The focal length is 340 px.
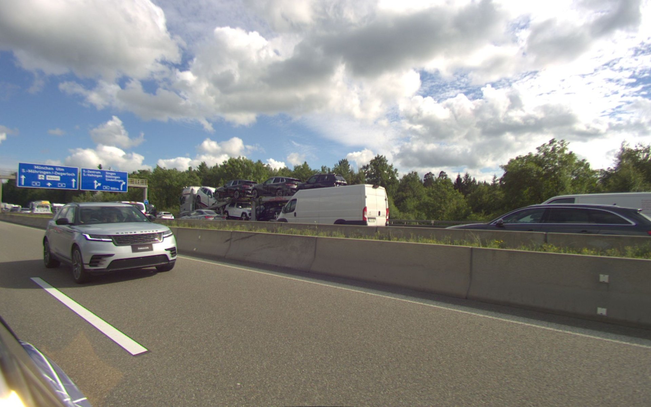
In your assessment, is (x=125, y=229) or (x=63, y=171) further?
(x=63, y=171)

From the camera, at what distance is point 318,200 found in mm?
16545

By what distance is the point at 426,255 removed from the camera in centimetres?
605

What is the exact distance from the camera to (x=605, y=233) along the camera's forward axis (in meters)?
5.43

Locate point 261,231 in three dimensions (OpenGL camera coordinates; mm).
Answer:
(-1696, -821, -9746)

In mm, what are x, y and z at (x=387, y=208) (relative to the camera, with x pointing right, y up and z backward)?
(3176, -288, -15992)

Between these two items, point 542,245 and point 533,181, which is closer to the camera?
point 542,245

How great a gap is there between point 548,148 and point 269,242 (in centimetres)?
3293

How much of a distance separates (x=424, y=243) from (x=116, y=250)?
777 cm

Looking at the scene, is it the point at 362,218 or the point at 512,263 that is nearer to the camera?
the point at 512,263

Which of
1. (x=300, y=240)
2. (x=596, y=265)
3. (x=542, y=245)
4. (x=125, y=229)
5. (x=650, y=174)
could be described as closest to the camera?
(x=596, y=265)

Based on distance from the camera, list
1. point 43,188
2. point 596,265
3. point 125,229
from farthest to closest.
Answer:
point 43,188
point 125,229
point 596,265

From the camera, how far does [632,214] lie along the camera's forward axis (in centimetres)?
648

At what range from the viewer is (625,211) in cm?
659

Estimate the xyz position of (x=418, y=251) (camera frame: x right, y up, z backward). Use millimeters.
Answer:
(1797, -872, -6193)

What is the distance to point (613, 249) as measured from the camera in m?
5.27

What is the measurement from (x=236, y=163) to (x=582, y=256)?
64.3 m

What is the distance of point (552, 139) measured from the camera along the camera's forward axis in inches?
1194

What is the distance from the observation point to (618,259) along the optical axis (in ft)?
14.4

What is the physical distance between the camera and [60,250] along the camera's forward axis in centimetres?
828

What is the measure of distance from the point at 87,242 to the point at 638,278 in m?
10.7

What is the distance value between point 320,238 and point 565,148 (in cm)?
3122

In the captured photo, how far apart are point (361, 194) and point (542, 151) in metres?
26.4
